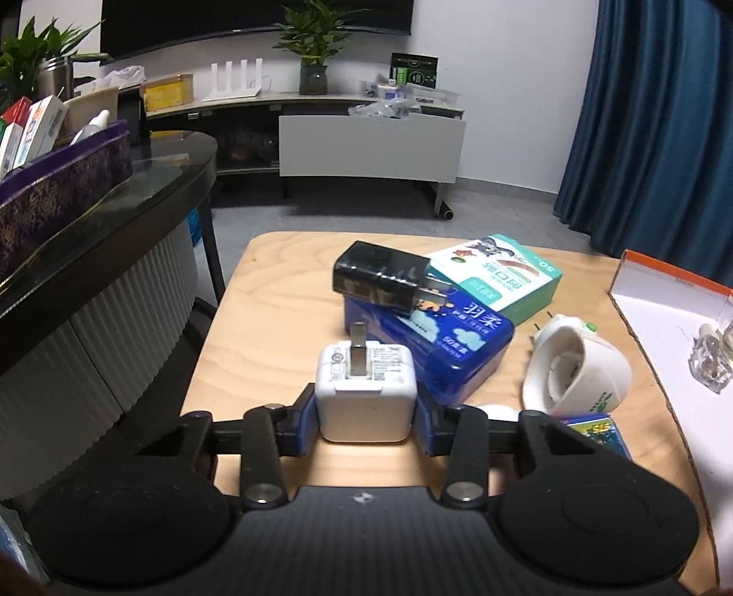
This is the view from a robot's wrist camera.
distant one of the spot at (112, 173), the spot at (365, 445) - The spot at (112, 173).
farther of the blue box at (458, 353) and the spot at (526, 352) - The spot at (526, 352).
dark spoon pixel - Can't see any dark spoon.
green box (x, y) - (500, 279)
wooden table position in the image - (275, 321)
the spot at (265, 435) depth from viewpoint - 8.1 cm.
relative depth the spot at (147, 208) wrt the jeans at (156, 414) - Not in this picture.
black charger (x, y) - (383, 279)
